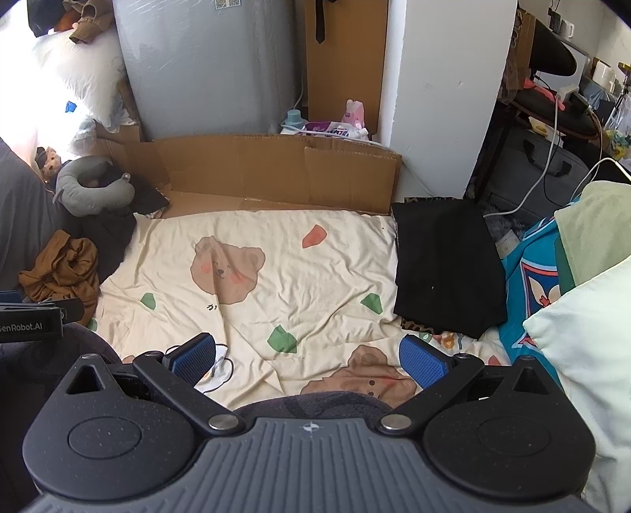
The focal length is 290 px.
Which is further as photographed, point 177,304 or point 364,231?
point 364,231

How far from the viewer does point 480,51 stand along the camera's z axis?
1.400 ft

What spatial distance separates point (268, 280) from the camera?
0.706m

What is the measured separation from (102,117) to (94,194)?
0.246 m

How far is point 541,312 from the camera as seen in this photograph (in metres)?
0.266

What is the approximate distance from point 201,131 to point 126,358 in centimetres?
66.0

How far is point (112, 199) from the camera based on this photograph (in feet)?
2.407

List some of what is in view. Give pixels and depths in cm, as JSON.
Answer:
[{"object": "black folded garment", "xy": [445, 264], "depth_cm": 61.1}]

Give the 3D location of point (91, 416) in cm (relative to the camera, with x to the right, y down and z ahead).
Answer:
(-5.1, 3.5, 4.8)

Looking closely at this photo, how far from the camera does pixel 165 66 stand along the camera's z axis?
60.4 centimetres

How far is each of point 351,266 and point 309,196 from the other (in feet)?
0.834

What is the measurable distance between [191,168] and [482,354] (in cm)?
96.6

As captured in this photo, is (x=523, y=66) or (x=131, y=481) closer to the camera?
(x=131, y=481)

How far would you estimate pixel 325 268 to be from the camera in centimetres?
72.5

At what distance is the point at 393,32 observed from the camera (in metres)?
0.556

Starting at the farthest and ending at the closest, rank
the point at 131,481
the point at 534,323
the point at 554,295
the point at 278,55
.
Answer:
the point at 278,55 → the point at 554,295 → the point at 534,323 → the point at 131,481

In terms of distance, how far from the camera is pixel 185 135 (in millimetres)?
783

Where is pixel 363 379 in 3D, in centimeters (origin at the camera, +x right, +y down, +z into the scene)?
(9.9, 22.1, 55.3)
